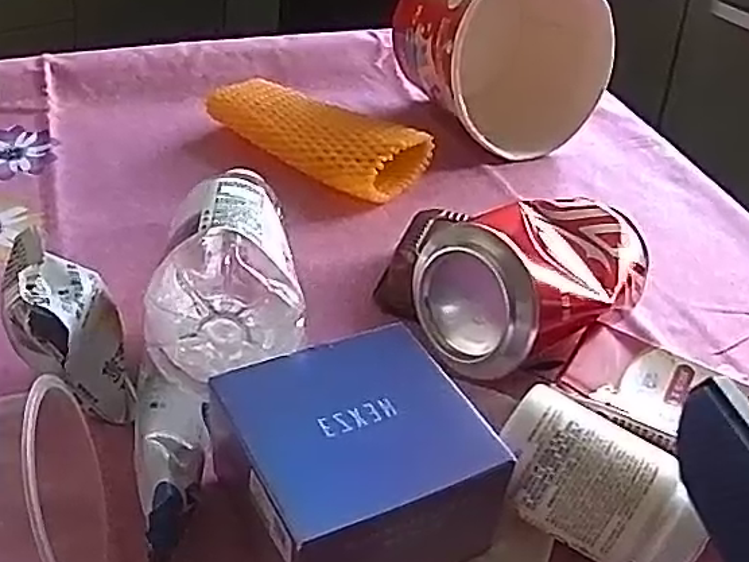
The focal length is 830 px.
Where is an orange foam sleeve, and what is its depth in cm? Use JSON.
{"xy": [367, 159], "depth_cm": 47.6}
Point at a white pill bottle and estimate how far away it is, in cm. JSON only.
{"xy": [598, 488], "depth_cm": 25.6}
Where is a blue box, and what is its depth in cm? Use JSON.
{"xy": [367, 476], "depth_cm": 24.0}
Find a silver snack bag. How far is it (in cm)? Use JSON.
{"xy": [59, 311], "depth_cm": 28.7}
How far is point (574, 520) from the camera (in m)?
0.257
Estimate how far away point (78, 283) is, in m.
0.308
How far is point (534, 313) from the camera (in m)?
0.308
